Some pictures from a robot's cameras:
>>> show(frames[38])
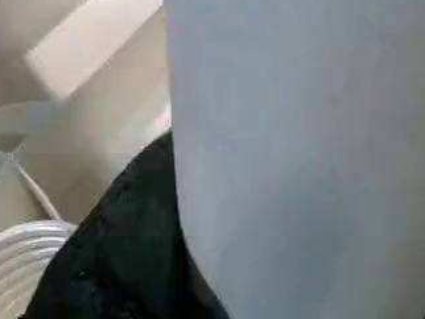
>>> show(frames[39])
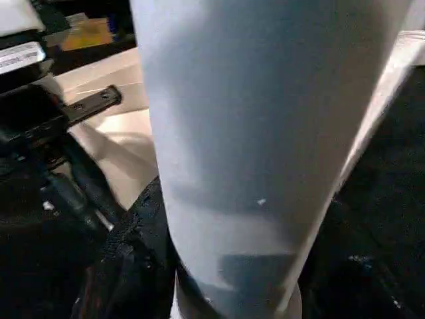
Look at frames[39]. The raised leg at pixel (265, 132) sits 0.05 meters from the camera.
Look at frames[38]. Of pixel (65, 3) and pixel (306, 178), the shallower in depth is pixel (306, 178).
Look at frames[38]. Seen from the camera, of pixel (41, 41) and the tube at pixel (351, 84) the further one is pixel (41, 41).
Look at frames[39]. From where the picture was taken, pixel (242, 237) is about 0.06 meters away.
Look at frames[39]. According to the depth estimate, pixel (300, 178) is 0.05 meters from the camera.
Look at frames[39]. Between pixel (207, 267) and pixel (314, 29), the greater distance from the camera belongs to pixel (207, 267).
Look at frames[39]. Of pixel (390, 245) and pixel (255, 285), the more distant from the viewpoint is pixel (390, 245).
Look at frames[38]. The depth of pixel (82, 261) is 0.07 meters.
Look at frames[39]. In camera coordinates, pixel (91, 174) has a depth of 0.21 meters.
